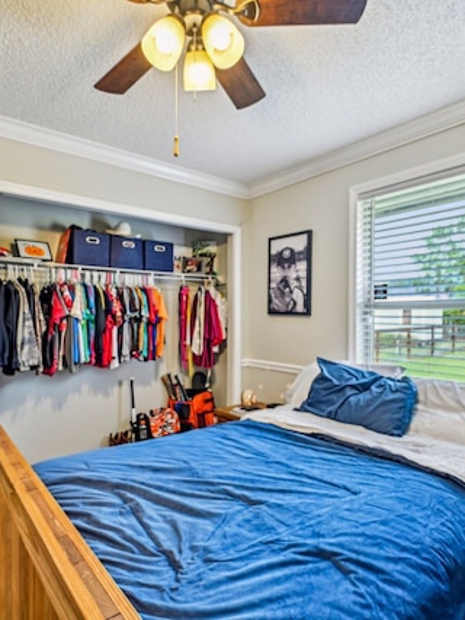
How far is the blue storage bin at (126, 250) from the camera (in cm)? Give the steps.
Endpoints: (126, 236), (126, 269)
Actual size ≈ 26.6 cm
Size in pixels = 269 − 236 = 33 px
Focal length ≈ 400 px
Distance = focal length × actual size ÷ size in pixels = 400 × 26.6 ÷ 33 = 322.4 cm
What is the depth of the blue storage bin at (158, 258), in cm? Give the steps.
Endpoints: (158, 240), (158, 271)
Actual size ≈ 27.1 cm
Size in pixels = 271 − 240 = 31 px
Distance = focal length × actual size ÷ size in pixels = 400 × 27.1 ÷ 31 = 349.7 cm
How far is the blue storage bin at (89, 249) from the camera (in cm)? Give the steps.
Endpoints: (69, 247), (109, 247)
Actual size ≈ 31.0 cm
Size in pixels = 109 − 69 = 40 px
Distance = focal length × actual size ÷ size in pixels = 400 × 31.0 ÷ 40 = 310.0 cm
